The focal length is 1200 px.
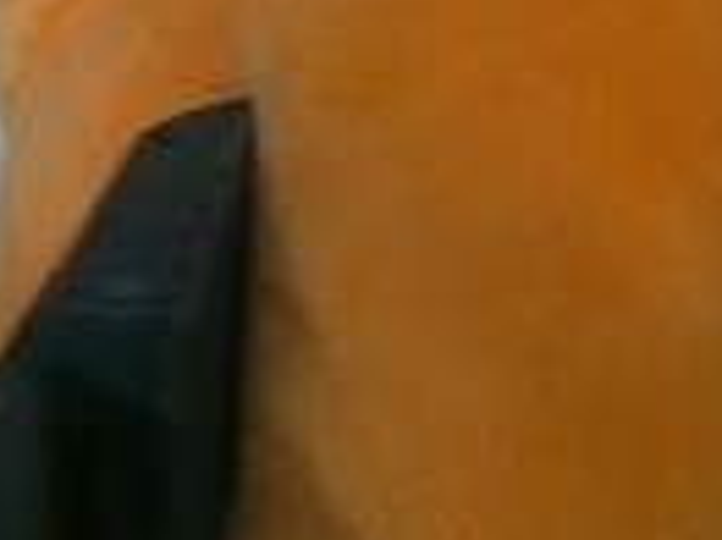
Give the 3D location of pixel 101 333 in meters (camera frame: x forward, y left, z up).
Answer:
(0.073, 0.015, -0.004)

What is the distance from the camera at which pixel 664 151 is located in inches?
3.66

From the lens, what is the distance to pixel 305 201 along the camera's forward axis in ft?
0.312

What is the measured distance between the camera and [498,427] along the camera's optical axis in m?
0.084

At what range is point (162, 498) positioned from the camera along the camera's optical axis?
0.243 feet

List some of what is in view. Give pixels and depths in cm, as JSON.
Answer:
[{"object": "orange plush toy", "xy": [542, 283], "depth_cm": 8.8}]

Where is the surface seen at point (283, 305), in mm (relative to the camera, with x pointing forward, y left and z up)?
(92, 6, -2)

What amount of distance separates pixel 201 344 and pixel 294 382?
0.042 feet

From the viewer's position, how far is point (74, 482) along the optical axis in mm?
74

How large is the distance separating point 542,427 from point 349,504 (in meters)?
0.014

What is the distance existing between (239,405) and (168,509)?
0.63 inches

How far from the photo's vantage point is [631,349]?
8.6 centimetres

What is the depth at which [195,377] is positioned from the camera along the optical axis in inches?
3.01

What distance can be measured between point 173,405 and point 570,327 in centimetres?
3.0

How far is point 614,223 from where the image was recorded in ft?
0.295
